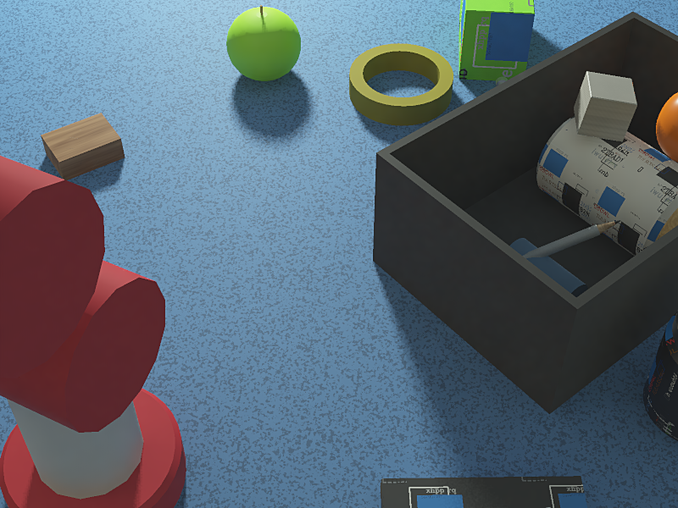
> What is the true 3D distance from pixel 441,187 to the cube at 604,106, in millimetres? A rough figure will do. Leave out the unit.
146
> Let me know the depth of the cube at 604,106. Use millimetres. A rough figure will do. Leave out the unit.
791
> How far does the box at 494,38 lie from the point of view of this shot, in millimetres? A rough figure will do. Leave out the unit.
971
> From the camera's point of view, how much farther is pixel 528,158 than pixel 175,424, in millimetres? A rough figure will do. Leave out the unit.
209
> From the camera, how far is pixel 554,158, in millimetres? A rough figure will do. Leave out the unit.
831
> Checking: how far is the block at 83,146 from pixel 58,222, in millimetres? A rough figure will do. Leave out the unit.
487
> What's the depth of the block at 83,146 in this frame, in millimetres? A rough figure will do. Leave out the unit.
904
